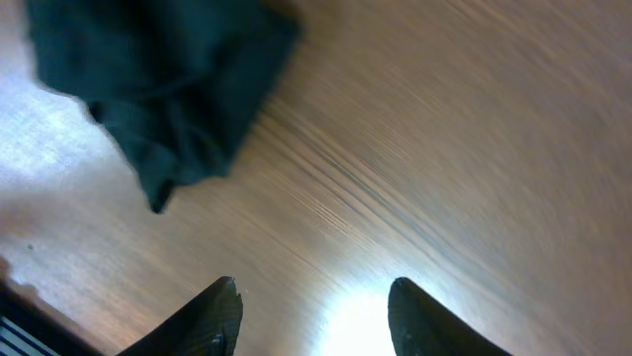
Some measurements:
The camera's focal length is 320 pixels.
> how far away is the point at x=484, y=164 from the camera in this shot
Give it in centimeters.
Around 25.6 cm
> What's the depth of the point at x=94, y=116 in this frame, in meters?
Around 0.247 m
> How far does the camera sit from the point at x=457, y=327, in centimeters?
Around 6.3 cm
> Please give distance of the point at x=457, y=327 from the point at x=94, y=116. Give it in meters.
Around 0.282 m
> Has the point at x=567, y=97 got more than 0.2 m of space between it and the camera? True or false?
True
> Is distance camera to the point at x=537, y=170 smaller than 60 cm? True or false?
True
